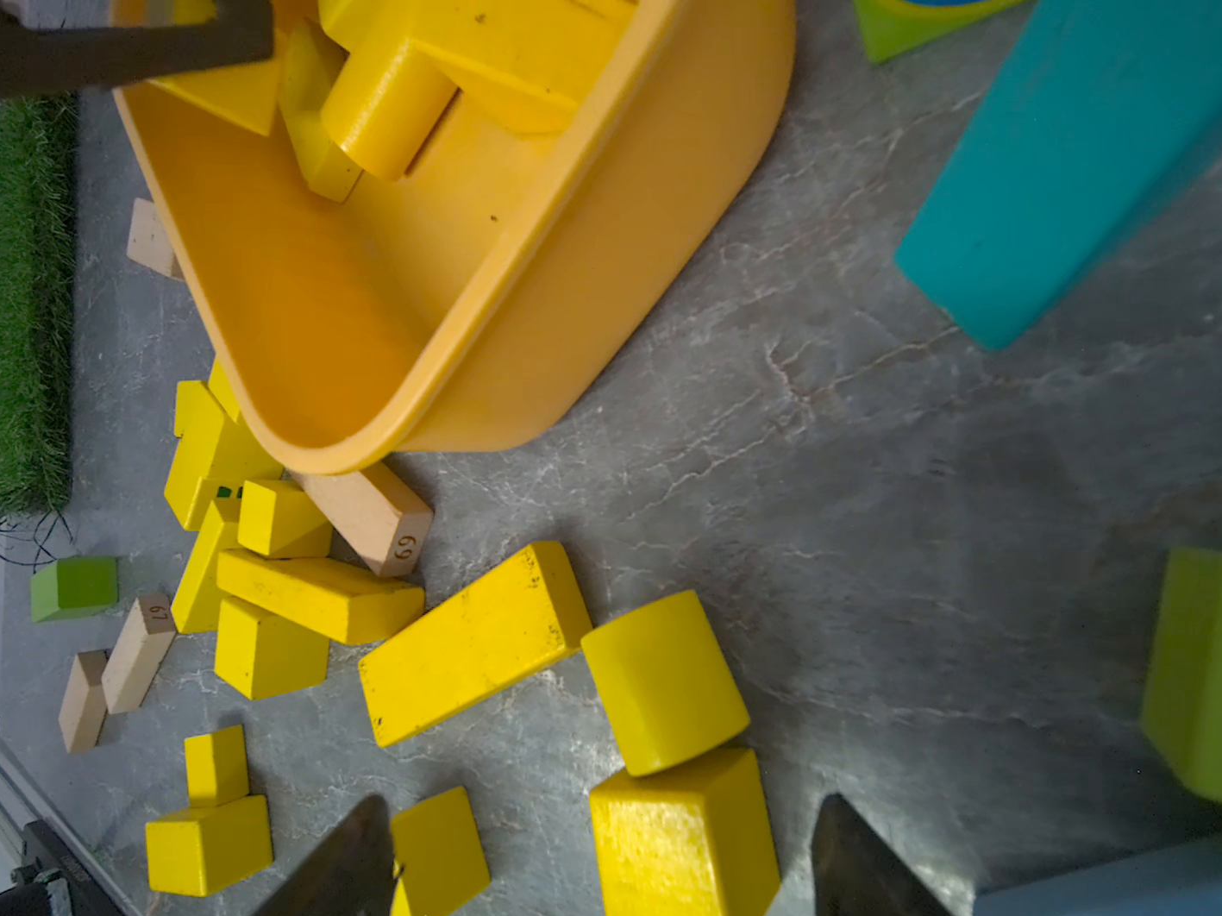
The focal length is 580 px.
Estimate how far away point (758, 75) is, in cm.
11.4
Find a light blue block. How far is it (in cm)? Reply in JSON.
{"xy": [1118, 102], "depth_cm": 8.4}
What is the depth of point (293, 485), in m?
0.231
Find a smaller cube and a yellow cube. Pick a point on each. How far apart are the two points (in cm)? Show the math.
Smaller cube: pixel (209, 846), depth: about 24.3 cm
Yellow cube: pixel (674, 705), depth: about 12.3 cm
Offset across the image: about 20.2 cm
Depth offset = 24.3 - 12.3 = 12.0 cm
Total distance = sqrt(offset across the image^2 + depth offset^2) = sqrt(20.2^2 + 12.0^2) = 23.5 cm
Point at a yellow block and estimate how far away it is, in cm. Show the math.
Position in the image: (514, 623)
Opposite edges: (447, 601), (494, 693)
Size in pixels = sqrt((494 - 447)^2 + (693 - 601)^2) = 103 px
Real size: about 2.9 cm
Distance = focal length * real size / size in pixels = 580 * 2.9 / 103 = 16.3 cm
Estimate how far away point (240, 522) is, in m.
0.231
